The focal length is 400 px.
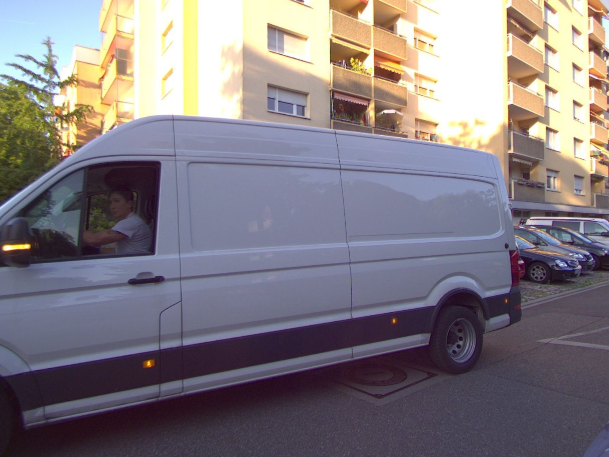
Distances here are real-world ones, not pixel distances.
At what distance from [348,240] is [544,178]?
2730 centimetres

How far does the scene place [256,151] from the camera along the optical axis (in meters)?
3.59

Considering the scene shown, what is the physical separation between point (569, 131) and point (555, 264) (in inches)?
881

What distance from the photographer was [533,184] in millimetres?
24423

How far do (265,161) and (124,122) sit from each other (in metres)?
1.18

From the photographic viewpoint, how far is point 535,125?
26329mm

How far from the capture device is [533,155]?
993 inches

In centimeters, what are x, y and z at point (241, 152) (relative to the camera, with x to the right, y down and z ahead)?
(-55, -64, 350)

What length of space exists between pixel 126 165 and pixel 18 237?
0.92 m

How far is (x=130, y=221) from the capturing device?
3245mm

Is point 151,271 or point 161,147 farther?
point 161,147

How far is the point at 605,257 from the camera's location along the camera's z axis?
15.4 metres

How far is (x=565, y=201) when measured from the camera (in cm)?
2674

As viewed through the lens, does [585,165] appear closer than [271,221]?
No

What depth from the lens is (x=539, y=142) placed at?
2515 cm

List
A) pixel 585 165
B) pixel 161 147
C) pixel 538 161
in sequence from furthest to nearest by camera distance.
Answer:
pixel 585 165, pixel 538 161, pixel 161 147

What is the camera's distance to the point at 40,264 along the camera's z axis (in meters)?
2.69

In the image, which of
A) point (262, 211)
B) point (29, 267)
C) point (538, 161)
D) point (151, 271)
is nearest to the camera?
point (29, 267)

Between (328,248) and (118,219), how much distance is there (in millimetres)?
1826

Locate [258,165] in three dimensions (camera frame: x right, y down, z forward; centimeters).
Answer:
(-41, -54, 358)

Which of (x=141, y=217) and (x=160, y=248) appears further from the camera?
(x=141, y=217)

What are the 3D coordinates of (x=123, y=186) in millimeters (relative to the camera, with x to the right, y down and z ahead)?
(-1476, -331, 3245)

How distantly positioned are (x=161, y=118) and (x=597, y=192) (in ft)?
125
